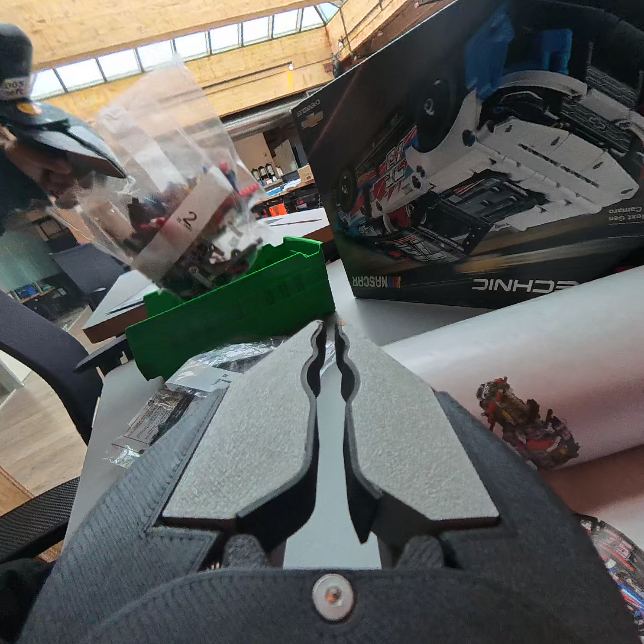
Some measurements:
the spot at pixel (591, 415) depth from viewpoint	16.1 centimeters.
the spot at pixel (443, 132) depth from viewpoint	34.0 centimeters.
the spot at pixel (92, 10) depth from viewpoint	434.7 centimeters.
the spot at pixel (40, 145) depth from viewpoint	47.4 centimeters.
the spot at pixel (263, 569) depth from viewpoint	5.0 centimeters.
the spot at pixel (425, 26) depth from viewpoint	30.9 centimeters.
